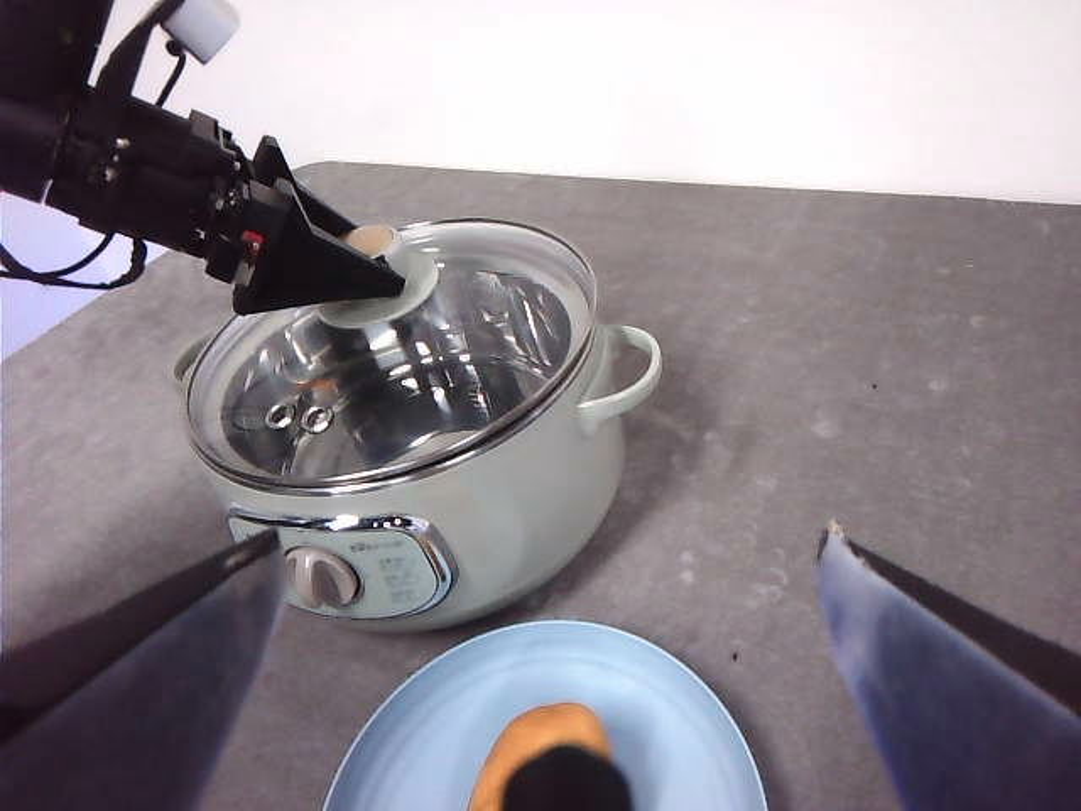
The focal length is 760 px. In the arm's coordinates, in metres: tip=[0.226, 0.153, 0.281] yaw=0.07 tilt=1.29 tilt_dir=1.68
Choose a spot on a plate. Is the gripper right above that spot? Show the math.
Plate: pixel (681, 752)
Spot straight below the gripper: below the image
Error right in the image ≈ 0.033 m
Error up in the image ≈ 0.100 m
Image right, in the arm's axes = (cos(yaw), sin(yaw)) = (cos(0.07), sin(0.07)) = (0.998, 0.070)
Image up, in the arm's axes = (-sin(yaw), cos(yaw)) = (-0.070, 0.998)
Move = error right · image right + error up · image up = 0.033 · (0.998, 0.070) + 0.100 · (-0.070, 0.998) = (0.026, 0.102) m
Target = tip + move = (0.226, 0.153) + (0.026, 0.102) = (0.252, 0.255) m
Length of the move = √(0.026² + 0.102²) = 0.105 m
Lined up (within 0.02 m)? 0.105 ≥ 0.02, so no
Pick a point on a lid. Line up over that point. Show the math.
Lid: pixel (350, 392)
Spot straight below the gripper: below the image
Error right in the image ≈ -0.158 m
Error up in the image ≈ 0.321 m
Image right, in the arm's axes = (cos(yaw), sin(yaw)) = (cos(0.07), sin(0.07)) = (0.998, 0.070)
Image up, in the arm's axes = (-sin(yaw), cos(yaw)) = (-0.070, 0.998)
Move = error right · image right + error up · image up = -0.158 · (0.998, 0.070) + 0.321 · (-0.070, 0.998) = (-0.180, 0.309) m
Target = tip + move = (0.226, 0.153) + (-0.180, 0.309) = (0.046, 0.462) m
Length of the move = √((-0.180)² + 0.309²) = 0.358 m
Already lined up (within 0.02 m)? 0.358 ≥ 0.02, so no
